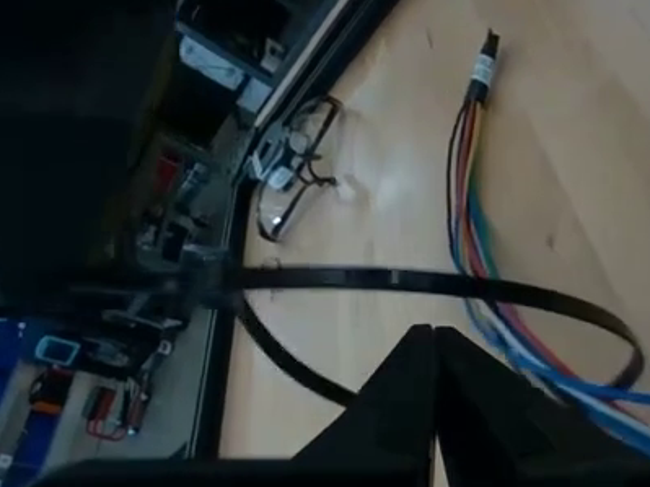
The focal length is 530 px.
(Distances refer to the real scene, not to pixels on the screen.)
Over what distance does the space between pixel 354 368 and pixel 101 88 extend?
0.236m

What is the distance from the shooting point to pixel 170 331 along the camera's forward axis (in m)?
4.068

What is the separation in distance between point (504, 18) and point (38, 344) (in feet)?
13.793

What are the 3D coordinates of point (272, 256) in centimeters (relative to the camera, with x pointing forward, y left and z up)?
(51.1, 4.8, -1.3)

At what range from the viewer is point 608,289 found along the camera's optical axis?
18.4 centimetres

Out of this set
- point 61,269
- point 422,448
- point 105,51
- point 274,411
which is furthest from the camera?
point 274,411

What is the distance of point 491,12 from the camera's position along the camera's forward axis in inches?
13.39

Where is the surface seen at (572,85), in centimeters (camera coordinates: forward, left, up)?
(24.5, -12.0, 7.7)

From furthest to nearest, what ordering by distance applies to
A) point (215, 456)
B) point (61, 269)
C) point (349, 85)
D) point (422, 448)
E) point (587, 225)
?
point (349, 85)
point (215, 456)
point (587, 225)
point (61, 269)
point (422, 448)

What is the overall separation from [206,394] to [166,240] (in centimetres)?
376.8

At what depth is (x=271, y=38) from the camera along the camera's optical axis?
12.160 ft

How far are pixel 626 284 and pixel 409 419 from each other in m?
0.151

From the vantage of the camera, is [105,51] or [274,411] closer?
[105,51]

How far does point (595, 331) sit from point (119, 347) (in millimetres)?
4218

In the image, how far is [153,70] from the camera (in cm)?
12.1

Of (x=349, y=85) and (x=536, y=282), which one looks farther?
(x=349, y=85)

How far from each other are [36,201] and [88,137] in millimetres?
17

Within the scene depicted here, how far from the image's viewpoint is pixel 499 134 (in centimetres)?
28.1

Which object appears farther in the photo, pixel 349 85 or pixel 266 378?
pixel 349 85

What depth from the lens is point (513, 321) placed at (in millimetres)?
218

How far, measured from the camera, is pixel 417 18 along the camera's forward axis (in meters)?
0.440

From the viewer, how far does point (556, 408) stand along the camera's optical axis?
6.6cm

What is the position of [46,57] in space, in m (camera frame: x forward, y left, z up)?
(0.112, 0.055, 0.037)
